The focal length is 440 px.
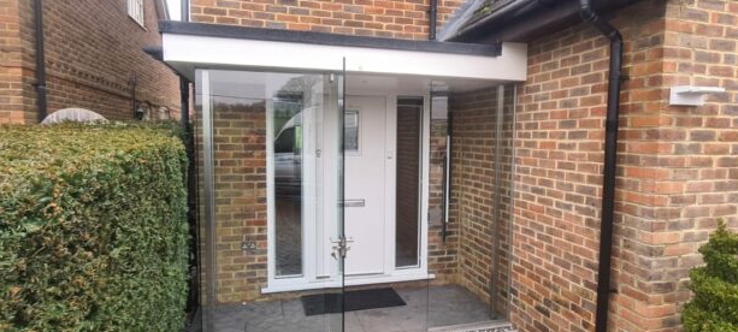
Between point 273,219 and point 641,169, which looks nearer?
point 641,169

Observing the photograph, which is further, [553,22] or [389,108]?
[389,108]

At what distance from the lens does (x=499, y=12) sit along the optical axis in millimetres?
3918

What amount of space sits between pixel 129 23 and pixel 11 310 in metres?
9.79

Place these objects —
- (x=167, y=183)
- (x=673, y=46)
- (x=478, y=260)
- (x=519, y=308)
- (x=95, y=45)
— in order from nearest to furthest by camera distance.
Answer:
1. (x=673, y=46)
2. (x=167, y=183)
3. (x=519, y=308)
4. (x=478, y=260)
5. (x=95, y=45)

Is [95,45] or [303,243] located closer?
[303,243]

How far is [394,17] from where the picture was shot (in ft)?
17.7

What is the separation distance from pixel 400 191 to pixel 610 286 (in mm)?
2813

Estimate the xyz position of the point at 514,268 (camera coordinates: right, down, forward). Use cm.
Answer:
(149, 105, 440)

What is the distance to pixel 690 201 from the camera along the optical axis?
9.44 ft

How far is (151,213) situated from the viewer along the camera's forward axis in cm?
283

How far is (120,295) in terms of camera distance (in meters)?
2.28

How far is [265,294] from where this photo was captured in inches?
195

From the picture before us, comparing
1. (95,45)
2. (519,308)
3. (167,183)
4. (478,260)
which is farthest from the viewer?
(95,45)

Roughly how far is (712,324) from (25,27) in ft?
23.0

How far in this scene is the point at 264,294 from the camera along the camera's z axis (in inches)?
195

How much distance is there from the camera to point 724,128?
115 inches

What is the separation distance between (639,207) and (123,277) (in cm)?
319

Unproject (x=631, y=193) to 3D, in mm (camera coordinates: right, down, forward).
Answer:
(1830, 189, 2992)

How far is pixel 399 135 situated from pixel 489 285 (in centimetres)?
208

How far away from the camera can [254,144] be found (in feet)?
15.4

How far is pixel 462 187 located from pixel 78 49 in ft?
19.6

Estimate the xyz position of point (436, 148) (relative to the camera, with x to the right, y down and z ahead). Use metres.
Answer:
(0.85, -0.22, 5.49)
